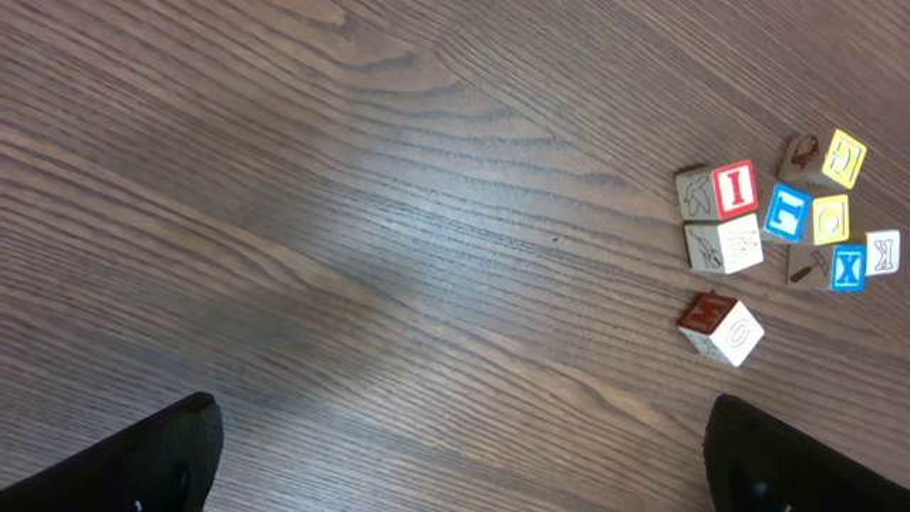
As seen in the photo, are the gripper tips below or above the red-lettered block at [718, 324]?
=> below
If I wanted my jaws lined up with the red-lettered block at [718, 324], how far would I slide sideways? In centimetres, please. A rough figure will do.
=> 16 centimetres to the right
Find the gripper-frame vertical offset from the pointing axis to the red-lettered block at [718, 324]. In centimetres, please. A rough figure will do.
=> 9 centimetres down
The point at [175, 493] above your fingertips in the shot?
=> no
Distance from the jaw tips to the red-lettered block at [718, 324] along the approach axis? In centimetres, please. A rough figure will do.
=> 16 centimetres
